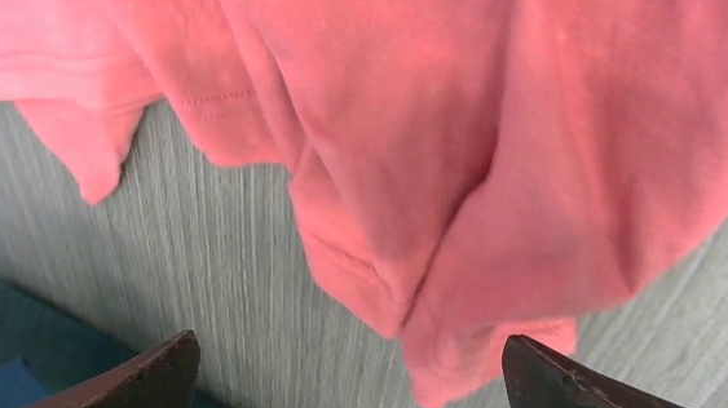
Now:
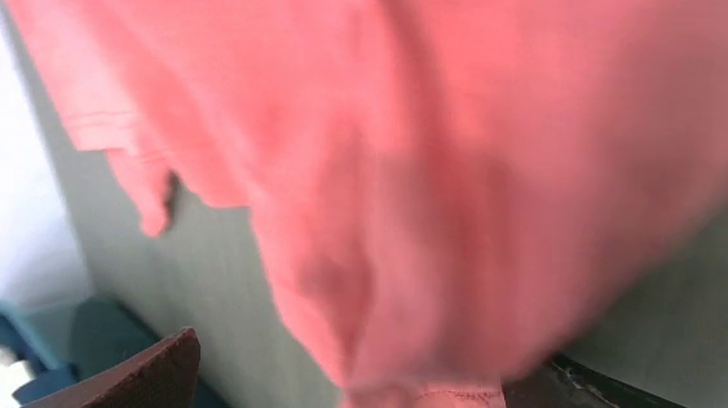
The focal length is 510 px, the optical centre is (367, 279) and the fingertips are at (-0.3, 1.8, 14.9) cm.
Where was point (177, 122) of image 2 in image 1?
[193, 70]
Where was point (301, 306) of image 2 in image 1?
[360, 268]
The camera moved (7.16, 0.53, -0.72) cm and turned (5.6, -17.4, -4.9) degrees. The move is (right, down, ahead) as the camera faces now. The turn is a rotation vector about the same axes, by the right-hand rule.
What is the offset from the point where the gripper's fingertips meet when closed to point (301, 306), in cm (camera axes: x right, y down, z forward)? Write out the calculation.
In image 1: (360, 268)
Lens distortion: small
Corrected for the turn = (360, 268) rotated by (-5.6, 17.4, 4.9) degrees = (518, 325)
Disparity in x = 518 − 301 = 217 px
Pixels from centre = 518 − 367 = 151 px
Depth = (focal length × move right − pixels from centre × move ahead) ÷ disparity = (510 × 7.16 − 151 × (-0.72)) ÷ 217 = (3651.6 − (-108.72)) ÷ 217 = 3760.32 ÷ 217 = 17.3 cm
Right of the camera = (x − centre x) × depth ÷ focal length = (301 − 367) × 17.3 ÷ 510 = -2.2 cm
Down from the camera = (y − centre y) × depth ÷ focal length = (306 − 279) × 17.3 ÷ 510 = 0.9 cm
Offset = (right, down, depth) − fingertips = (-2.2, 0.9, 17.3) − (-0.3, 1.8, 14.9) = (-1.9, -0.9, 2.4) cm
Is that point where the fingertips would close? no
